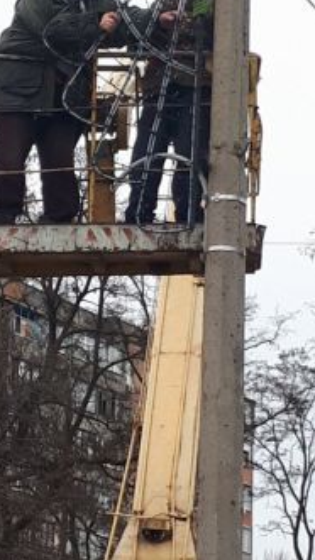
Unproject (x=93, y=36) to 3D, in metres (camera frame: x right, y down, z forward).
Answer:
(-0.40, -1.54, 10.87)

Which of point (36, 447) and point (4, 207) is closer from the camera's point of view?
point (4, 207)

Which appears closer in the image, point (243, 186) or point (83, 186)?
point (243, 186)

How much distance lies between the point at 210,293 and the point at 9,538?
26.8m

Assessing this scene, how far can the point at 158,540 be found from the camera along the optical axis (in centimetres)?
1117

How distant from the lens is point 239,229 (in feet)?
28.4

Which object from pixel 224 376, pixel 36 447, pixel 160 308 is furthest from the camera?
pixel 36 447

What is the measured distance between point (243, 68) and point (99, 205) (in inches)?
102

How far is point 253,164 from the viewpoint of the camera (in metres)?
10.8

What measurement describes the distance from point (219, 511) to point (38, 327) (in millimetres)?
32705

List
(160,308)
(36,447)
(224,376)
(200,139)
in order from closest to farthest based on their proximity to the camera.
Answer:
(224,376), (200,139), (160,308), (36,447)

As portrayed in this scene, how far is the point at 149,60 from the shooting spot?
10827 mm

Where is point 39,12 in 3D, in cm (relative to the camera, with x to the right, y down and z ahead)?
(-75, -170, 1093)

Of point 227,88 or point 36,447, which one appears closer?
point 227,88

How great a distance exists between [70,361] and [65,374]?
164 centimetres

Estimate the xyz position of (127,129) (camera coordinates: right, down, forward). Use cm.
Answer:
(-19, -98, 1118)

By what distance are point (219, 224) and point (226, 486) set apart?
4.34ft

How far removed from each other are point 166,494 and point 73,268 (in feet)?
6.18

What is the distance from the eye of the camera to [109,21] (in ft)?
35.4

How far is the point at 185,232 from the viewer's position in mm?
9936

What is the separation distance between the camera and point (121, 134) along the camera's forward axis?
11183 mm

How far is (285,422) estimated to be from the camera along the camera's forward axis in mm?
42290

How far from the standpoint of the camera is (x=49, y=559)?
3762 cm
